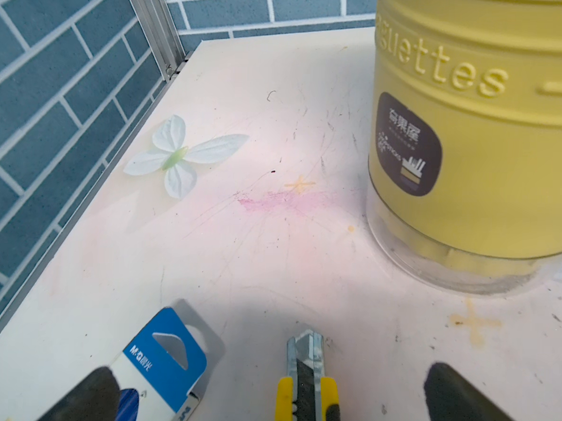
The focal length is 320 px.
fingertip proximity the blue card pack located at (166, 360) or the utility knife located at (306, 396) = utility knife
